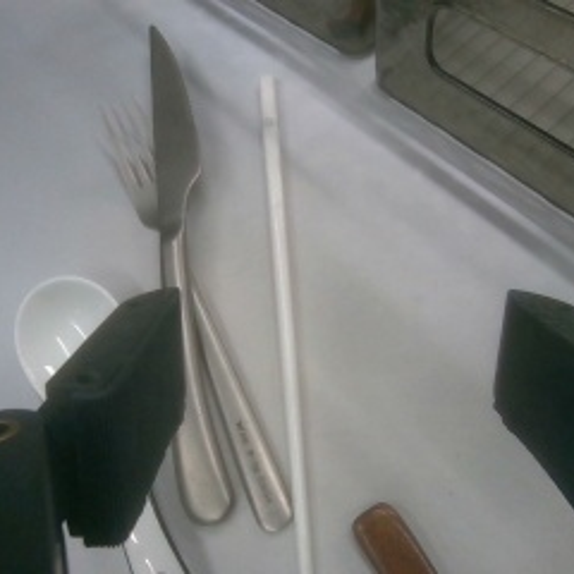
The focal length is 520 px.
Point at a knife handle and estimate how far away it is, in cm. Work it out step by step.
Pixel: (257, 465)
Edge pixels: (191, 291), (280, 526)
Apparent size = sqrt((280 - 191)**2 + (526 - 291)**2) = 251 px
True size ~ 9.4 cm
Depth = focal length * true size / apparent size = 520 * 9.4 / 251 = 19.5 cm
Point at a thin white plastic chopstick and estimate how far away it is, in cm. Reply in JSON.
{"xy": [266, 84], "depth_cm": 25.9}
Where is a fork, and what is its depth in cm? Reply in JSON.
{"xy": [130, 130], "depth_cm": 26.0}
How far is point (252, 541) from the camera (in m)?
0.173
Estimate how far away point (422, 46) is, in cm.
20.4
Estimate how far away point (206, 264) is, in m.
0.221
